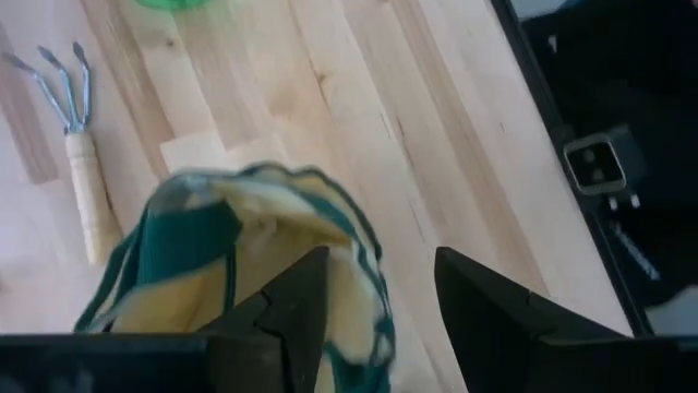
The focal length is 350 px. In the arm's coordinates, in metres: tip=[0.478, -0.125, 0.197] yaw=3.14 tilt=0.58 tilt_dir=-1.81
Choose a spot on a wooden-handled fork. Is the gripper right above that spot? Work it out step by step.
Wooden-handled fork: pixel (81, 164)
Where the gripper would land: (367, 264)
Offset right in the image ≈ -0.179 m
Offset up in the image ≈ 0.073 m
Image right, in the arm's axes = (cos(yaw), sin(yaw)) = (cos(3.14), sin(3.14)) = (-1.000, 0.002)
Image up, in the arm's axes = (-sin(yaw), cos(yaw)) = (-0.002, -1.000)
Move = offset right × image right + offset up × image up = -0.179 × (-1.000, 0.002) + 0.073 × (-0.002, -1.000) = (0.179, -0.073) m
Target = tip + move = (0.478, -0.125) + (0.179, -0.073) = (0.657, -0.198) m
Length of the move = √(0.179² + (-0.073)²) = 0.193 m
Lined up (within 0.02 m)? 0.193 ≥ 0.02, so no
